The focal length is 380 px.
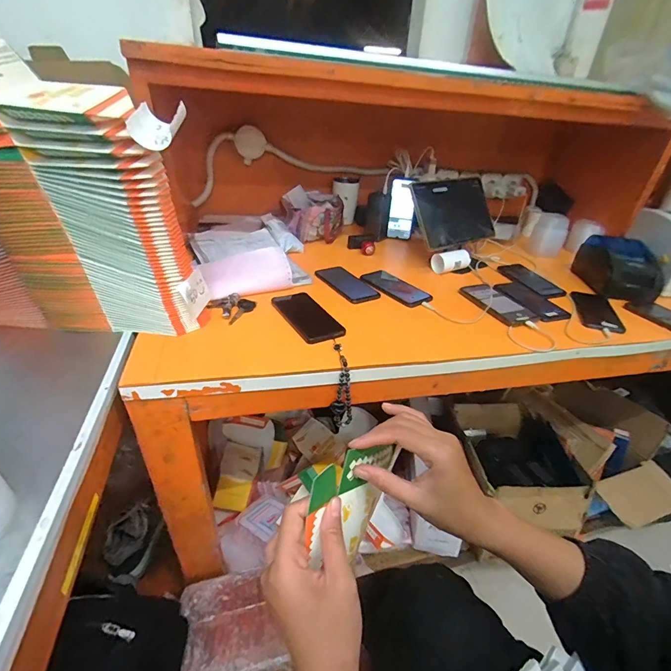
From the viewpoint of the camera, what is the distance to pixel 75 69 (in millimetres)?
796

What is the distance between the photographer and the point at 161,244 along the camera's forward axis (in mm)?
554

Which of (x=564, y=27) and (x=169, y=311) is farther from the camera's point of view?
(x=564, y=27)

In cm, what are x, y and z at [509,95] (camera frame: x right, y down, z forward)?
(35.1, -48.1, 75.2)

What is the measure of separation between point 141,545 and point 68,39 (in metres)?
1.239

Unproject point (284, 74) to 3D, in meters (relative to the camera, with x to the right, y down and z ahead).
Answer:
(-0.087, -0.445, 0.652)

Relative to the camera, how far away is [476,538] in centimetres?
30.8

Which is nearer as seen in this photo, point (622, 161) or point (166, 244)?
point (166, 244)

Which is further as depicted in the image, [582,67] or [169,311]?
[582,67]

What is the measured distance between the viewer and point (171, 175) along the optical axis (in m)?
1.003

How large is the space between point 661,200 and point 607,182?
2.175ft

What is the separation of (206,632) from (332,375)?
21.99 inches

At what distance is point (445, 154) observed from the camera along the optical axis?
1.552m

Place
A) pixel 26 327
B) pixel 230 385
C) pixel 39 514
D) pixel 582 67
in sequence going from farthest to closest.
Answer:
pixel 582 67, pixel 26 327, pixel 230 385, pixel 39 514

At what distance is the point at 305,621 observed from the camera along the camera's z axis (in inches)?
9.45

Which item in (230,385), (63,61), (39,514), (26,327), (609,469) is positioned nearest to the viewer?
(39,514)

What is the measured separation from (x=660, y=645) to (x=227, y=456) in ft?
3.257

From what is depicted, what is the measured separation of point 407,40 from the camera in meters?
1.240

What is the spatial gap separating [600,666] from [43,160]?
30.64 inches

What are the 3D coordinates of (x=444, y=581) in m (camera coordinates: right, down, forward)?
(0.125, 0.283, 0.422)

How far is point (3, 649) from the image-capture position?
0.283 metres

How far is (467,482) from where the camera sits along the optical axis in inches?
12.20

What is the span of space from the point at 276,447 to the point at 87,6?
1.168m
